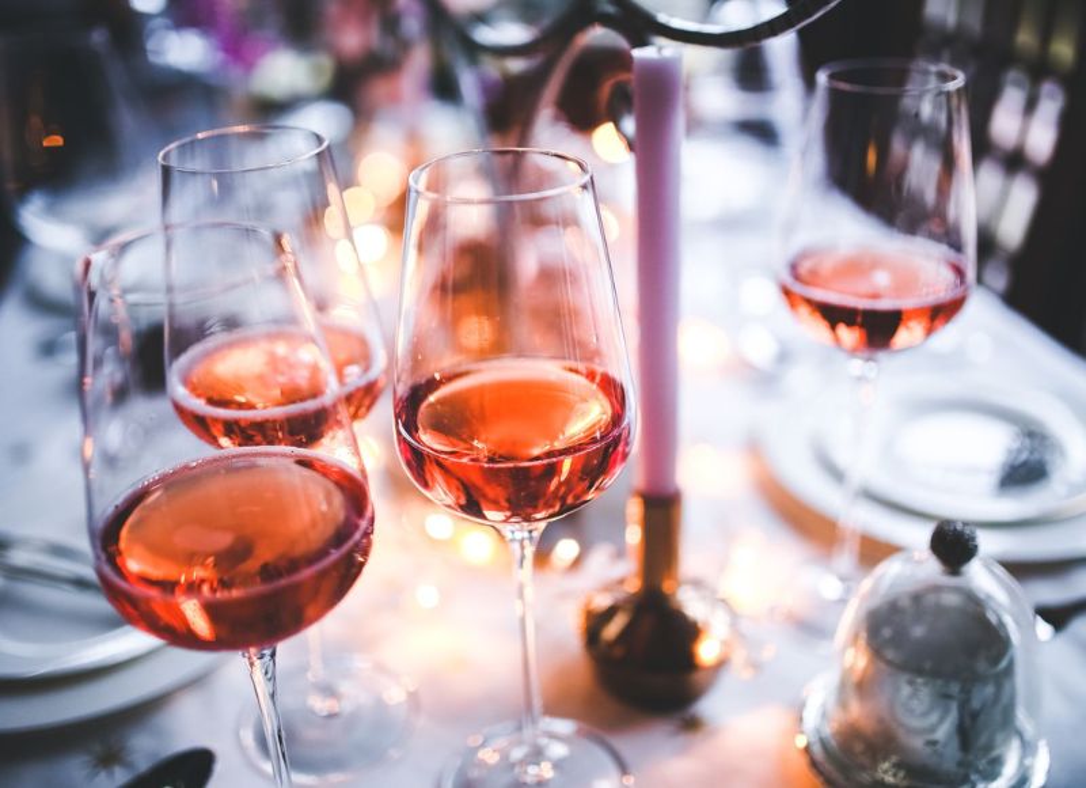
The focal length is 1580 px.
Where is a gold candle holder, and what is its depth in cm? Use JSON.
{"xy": [656, 618], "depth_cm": 61.8}
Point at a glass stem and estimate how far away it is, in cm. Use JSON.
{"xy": [855, 478], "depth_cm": 66.5}
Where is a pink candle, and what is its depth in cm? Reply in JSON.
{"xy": [659, 258], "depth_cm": 58.2}
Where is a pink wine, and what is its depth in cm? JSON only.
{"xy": [235, 546], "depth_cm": 52.8}
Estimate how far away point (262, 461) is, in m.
0.549
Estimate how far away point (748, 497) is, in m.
0.722
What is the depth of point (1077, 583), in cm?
64.2
